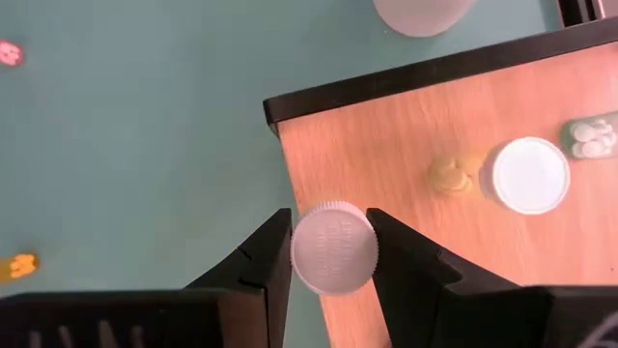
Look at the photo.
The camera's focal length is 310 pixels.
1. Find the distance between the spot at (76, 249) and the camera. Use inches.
12.3 in
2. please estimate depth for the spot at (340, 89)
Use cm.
13.7 cm
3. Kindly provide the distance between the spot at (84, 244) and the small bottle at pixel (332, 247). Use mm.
322 mm
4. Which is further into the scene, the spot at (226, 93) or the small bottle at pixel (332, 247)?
the spot at (226, 93)
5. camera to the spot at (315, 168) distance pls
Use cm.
16.8 cm
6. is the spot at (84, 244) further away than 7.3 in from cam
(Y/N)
Y
